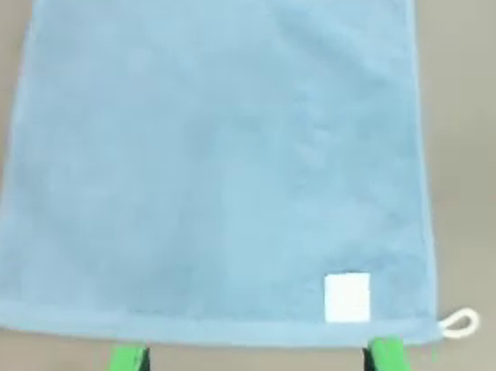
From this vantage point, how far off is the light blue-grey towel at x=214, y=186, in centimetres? 49.3
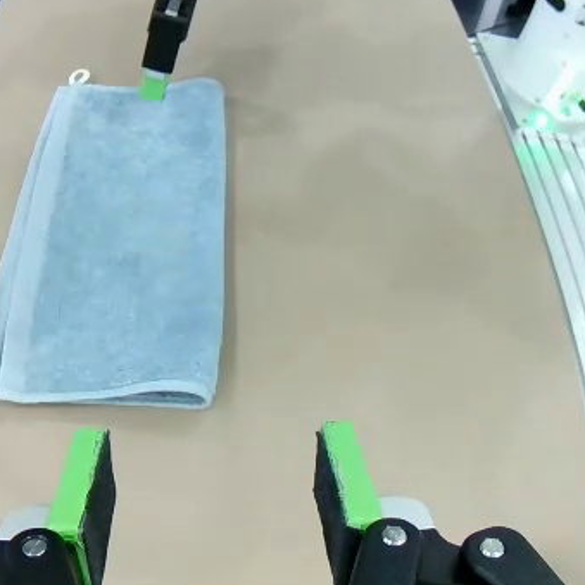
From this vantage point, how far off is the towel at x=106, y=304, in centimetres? 47.6
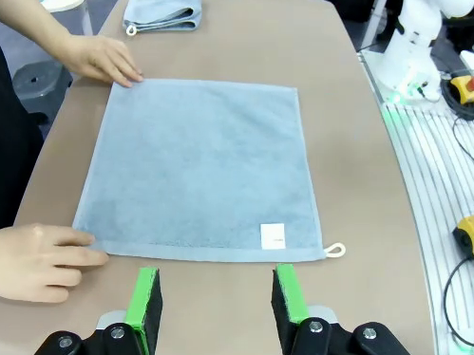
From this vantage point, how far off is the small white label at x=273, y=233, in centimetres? 45.4
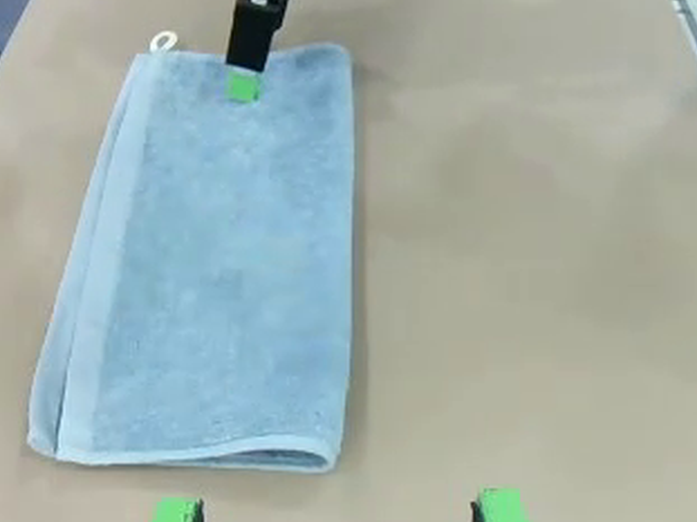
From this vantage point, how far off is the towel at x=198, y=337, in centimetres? 47.6
